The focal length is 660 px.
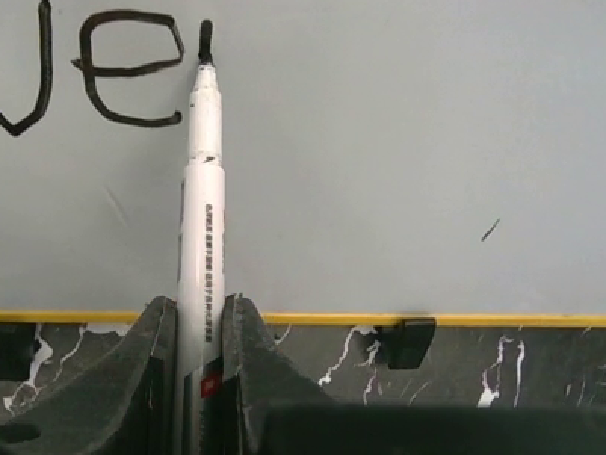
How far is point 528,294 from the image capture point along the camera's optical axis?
0.260 m

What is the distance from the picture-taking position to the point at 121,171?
7.45 inches

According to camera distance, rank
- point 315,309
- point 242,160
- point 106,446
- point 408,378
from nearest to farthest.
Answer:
1. point 106,446
2. point 242,160
3. point 315,309
4. point 408,378

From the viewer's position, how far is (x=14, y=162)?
18.1 centimetres

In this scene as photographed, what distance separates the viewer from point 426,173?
20.5 centimetres

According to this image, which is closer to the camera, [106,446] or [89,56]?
[106,446]

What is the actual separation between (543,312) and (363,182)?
11.2cm

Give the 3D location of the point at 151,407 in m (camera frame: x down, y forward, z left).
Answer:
(0.026, 0.091, 0.022)

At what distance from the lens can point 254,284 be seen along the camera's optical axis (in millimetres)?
238

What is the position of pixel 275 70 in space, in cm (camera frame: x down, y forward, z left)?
(-4.1, 17.0, 0.7)

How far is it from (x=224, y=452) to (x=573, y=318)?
0.680 feet

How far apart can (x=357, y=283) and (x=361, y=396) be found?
0.070m

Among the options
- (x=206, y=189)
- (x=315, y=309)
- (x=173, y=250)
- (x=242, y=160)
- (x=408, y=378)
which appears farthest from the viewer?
(x=408, y=378)

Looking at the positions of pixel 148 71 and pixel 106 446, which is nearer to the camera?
pixel 106 446

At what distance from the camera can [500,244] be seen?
23.5cm

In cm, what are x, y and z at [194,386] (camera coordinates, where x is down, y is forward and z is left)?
(3.0, 12.0, 2.0)

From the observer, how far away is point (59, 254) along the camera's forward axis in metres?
0.213

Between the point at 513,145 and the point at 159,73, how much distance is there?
0.347 feet

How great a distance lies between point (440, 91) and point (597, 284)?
12.3cm

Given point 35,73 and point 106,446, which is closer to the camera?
point 106,446

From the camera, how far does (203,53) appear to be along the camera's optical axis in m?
0.163

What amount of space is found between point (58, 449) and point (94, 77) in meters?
0.121

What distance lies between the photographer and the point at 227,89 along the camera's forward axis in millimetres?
173
